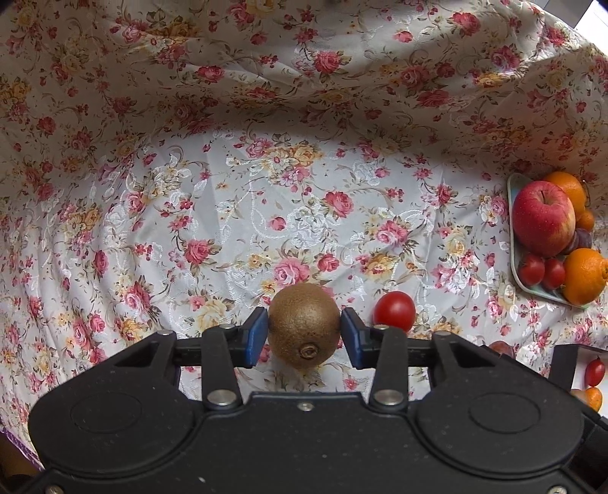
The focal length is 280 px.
1. Work out how far the red tomato at (394, 312) is from the camera's viewpoint.
20 centimeters
2. Measure how far the point at (357, 431) and the red tomato at (394, 312) are from each other.
16 centimeters
3. In this picture, how far from the camera is the brown kiwi at (304, 323)?
13 centimeters
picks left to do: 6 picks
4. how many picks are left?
6 picks
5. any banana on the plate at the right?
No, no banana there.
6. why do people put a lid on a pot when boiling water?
The lid traps heat, so the water boils faster.
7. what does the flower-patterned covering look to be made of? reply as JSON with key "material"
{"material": "fabric"}
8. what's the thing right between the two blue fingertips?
It's a brown kiwi.
